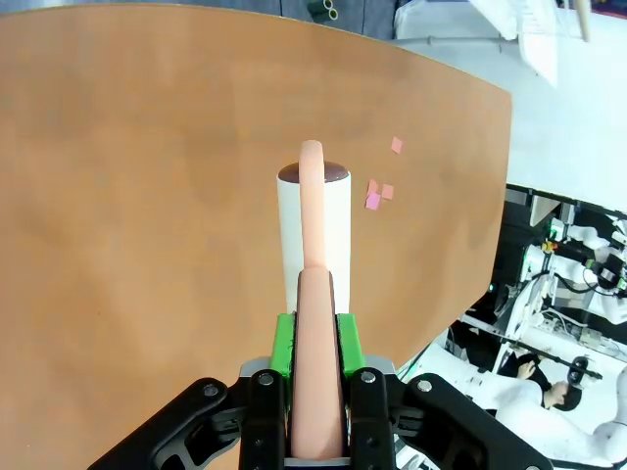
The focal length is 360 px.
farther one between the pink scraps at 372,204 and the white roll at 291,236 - the pink scraps
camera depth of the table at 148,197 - 270 millimetres
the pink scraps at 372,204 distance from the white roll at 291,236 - 317 millimetres
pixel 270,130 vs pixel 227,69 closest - pixel 227,69
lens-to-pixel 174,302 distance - 310 millimetres
